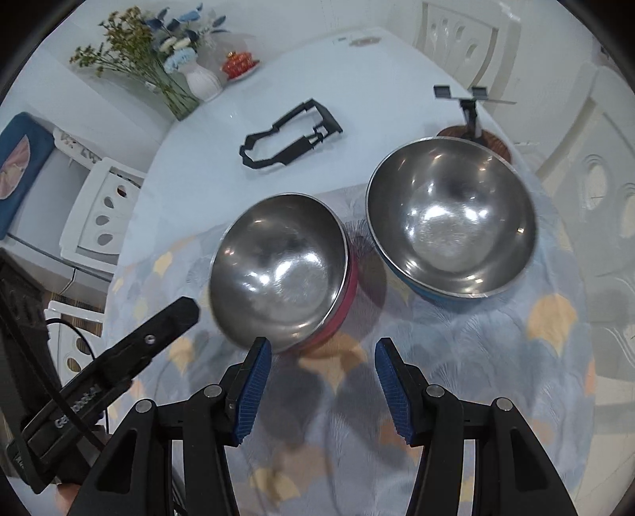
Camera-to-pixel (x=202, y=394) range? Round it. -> Pixel (x=202, y=394) sits about 7 centimetres away.
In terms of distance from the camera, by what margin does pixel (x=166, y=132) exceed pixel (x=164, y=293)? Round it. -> 32 centimetres.
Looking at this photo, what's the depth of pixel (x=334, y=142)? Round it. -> Depth: 29 centimetres.
